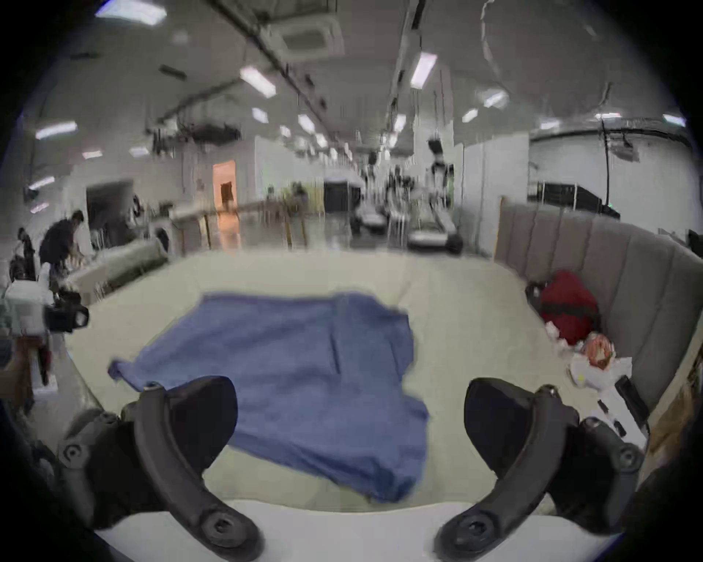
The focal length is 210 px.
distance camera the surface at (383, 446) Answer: Looks like 225 millimetres.
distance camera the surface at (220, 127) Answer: Looks like 4540 millimetres.
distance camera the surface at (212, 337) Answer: Looks like 423 millimetres.
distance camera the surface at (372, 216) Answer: Looks like 3851 millimetres.
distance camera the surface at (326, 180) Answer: Looks like 7717 millimetres.
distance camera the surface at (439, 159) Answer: Looks like 2025 millimetres.
